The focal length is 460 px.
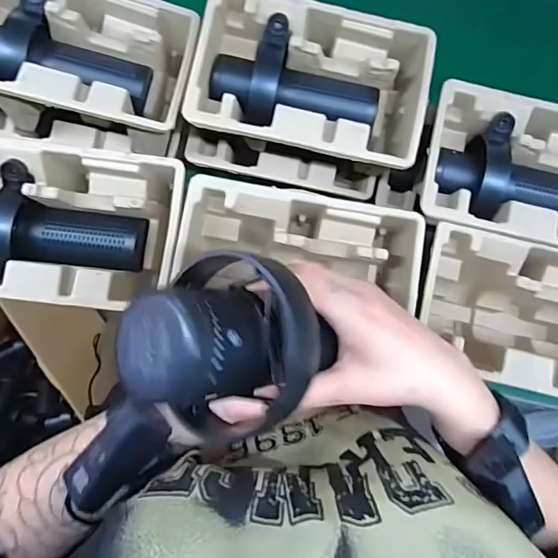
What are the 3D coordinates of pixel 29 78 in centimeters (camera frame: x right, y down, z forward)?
(-22.6, -18.3, 42.0)

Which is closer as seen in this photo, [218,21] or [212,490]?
[212,490]

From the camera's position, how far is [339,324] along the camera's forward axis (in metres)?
0.287

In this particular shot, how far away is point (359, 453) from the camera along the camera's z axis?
313 millimetres

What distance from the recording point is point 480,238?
432 mm

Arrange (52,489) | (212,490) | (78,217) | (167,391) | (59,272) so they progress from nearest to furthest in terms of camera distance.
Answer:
1. (167,391)
2. (212,490)
3. (52,489)
4. (59,272)
5. (78,217)

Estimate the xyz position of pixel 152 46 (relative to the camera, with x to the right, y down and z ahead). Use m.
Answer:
(-0.132, -0.243, 0.471)

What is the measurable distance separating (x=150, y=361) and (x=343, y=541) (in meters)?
0.128

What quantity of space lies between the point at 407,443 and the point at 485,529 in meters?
0.073

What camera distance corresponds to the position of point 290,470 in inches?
11.41

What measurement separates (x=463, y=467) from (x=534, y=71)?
1167mm

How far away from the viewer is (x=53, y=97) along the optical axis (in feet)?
1.392

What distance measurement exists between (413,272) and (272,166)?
21.7 centimetres

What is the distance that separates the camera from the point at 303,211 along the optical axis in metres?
0.492

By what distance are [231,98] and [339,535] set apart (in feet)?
1.173

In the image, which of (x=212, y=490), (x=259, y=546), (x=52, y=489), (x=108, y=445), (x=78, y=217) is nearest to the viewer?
(x=259, y=546)

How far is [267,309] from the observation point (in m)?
0.244

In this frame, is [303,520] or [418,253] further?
[418,253]

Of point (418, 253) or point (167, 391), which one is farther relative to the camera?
point (418, 253)

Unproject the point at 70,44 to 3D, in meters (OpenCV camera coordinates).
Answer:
(-0.215, -0.243, 0.471)

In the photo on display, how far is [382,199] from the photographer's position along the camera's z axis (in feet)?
1.763

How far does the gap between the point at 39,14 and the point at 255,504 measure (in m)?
0.480

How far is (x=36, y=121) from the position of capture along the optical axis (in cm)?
51.8
